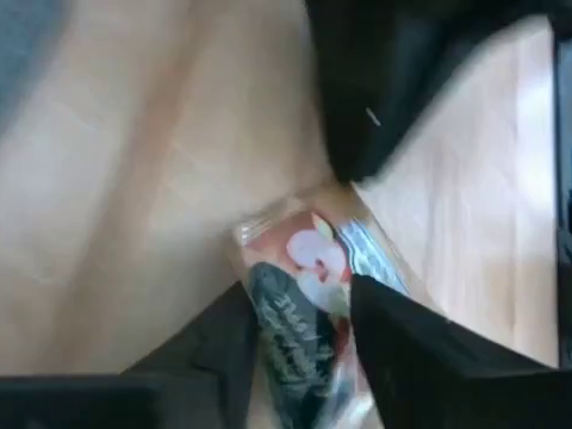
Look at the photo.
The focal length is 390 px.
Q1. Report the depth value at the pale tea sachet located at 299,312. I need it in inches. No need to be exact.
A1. 3 in

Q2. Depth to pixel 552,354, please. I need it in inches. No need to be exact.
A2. 7 in

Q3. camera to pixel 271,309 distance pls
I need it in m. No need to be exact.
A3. 0.08 m

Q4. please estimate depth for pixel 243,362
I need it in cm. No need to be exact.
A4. 8 cm

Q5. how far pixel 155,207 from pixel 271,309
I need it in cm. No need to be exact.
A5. 3 cm

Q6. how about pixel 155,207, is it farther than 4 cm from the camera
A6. yes

